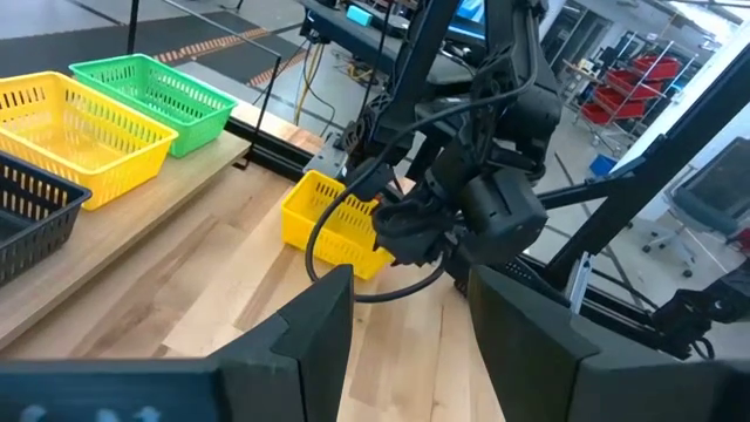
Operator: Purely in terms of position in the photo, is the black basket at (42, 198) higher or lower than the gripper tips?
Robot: higher
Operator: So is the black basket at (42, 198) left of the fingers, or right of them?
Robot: left
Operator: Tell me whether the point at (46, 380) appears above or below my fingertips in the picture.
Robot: below
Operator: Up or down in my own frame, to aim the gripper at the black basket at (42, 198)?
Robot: down
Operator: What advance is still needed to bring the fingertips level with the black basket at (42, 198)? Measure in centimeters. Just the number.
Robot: 20.1
